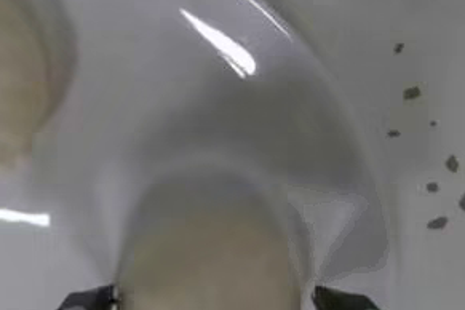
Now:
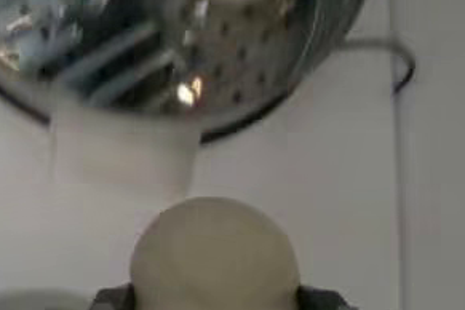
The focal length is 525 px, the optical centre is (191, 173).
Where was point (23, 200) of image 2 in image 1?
out of view
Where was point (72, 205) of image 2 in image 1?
out of view
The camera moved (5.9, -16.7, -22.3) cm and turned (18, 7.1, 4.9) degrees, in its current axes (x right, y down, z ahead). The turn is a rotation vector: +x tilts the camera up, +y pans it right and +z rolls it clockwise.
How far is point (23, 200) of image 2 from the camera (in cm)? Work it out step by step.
Match in image 1: out of view, so can't triangulate
Depth by eye ≈ 47.9 cm
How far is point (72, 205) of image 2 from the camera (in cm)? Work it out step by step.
Match in image 1: out of view, so can't triangulate
Depth by eye ≈ 48.7 cm
